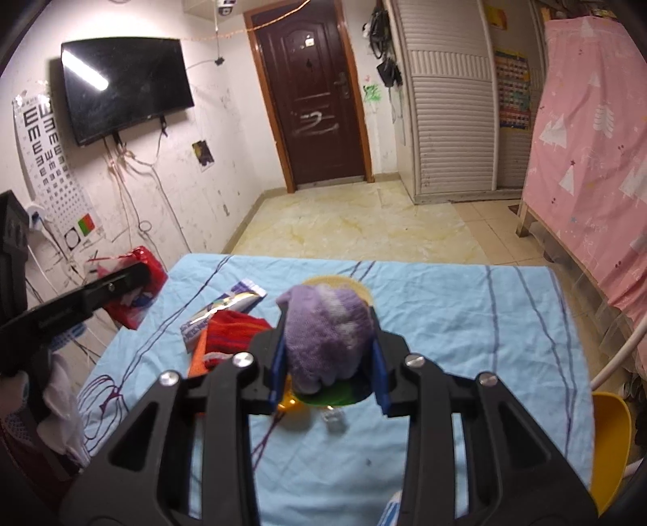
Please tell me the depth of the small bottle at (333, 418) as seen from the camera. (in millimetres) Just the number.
165
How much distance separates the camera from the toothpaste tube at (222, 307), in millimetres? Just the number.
260
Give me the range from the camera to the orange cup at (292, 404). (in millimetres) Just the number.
171
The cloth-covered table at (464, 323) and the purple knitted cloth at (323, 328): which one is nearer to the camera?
purple knitted cloth
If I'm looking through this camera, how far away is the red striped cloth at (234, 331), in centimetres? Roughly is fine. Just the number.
22
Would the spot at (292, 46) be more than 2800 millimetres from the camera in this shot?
Nope.
